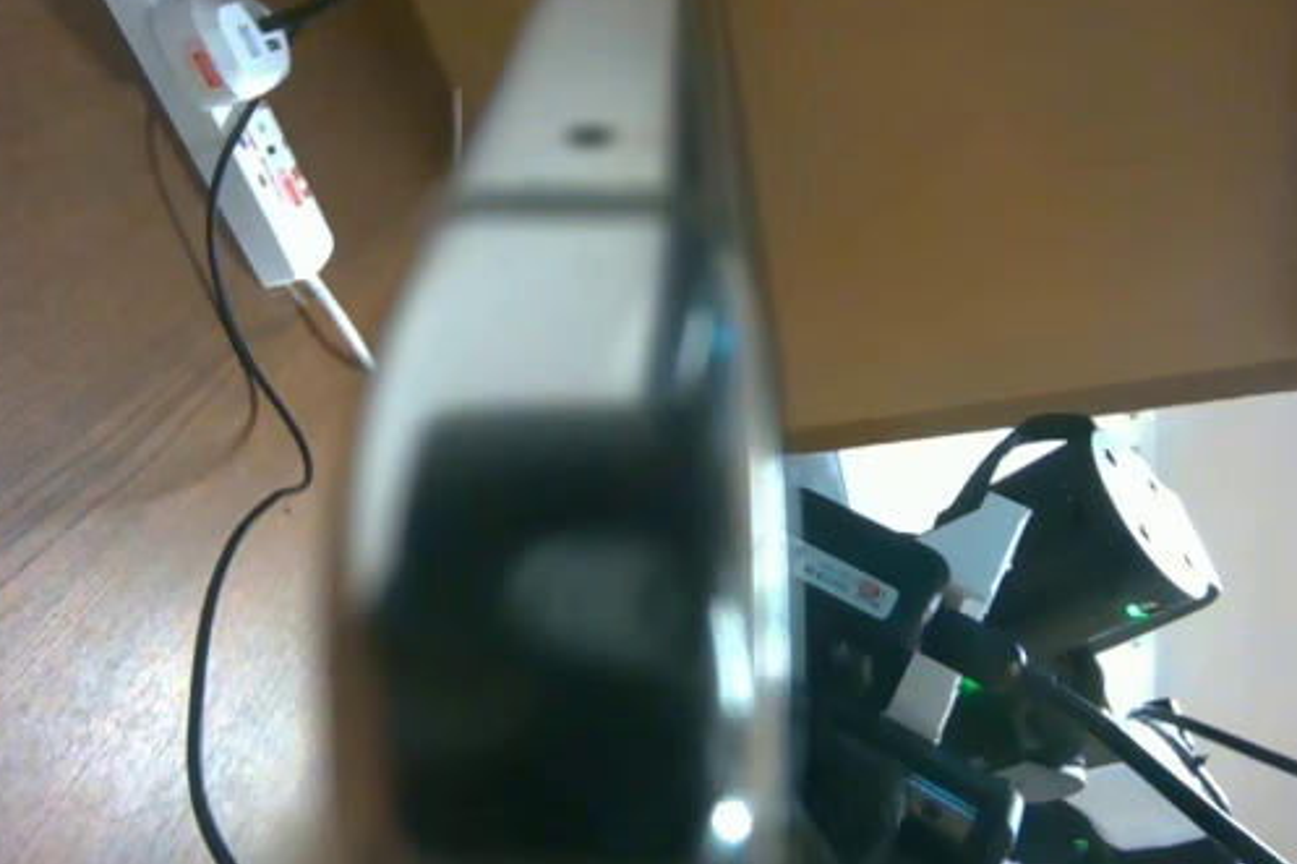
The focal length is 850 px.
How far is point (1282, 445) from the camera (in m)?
2.796
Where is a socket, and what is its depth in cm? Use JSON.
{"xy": [296, 246], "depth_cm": 49.3}
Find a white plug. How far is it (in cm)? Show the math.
Location: (228, 58)
Edges: (172, 65), (262, 31)
Span in the image = sqrt((262 - 172)^2 + (65 - 31)^2) = 96 px
Real span ≈ 4.7 cm
Depth = focal length * real span / span in the image = 850 * 4.7 / 96 = 41.6 cm
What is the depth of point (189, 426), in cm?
41.7
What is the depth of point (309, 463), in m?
0.502
